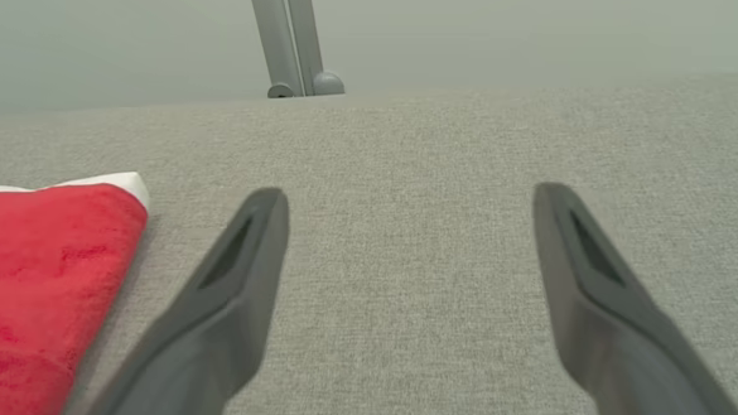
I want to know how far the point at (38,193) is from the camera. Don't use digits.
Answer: thirty-three centimetres
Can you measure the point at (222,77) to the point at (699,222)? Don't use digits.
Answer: sixty-four centimetres
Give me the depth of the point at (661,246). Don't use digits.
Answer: thirty-one centimetres
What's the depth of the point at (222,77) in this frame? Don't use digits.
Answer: eighty-two centimetres
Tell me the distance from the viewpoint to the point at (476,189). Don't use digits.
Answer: thirty-six centimetres
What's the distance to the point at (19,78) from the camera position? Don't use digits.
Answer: eighty-five centimetres
